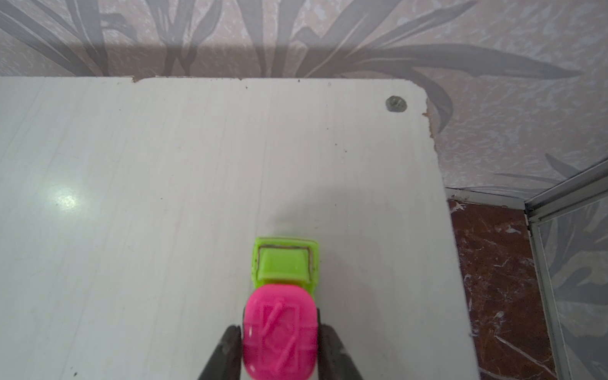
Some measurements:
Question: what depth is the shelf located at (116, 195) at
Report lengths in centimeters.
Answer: Its depth is about 13.7 centimeters.

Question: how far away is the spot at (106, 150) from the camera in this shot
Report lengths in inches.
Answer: I'd estimate 5.9 inches.

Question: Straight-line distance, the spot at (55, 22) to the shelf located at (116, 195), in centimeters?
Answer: Around 38.1 centimeters.

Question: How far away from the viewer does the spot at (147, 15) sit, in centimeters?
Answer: 31.0 centimeters from the camera.

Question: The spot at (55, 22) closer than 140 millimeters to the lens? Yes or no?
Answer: No

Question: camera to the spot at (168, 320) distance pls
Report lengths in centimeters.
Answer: 11.4 centimeters.

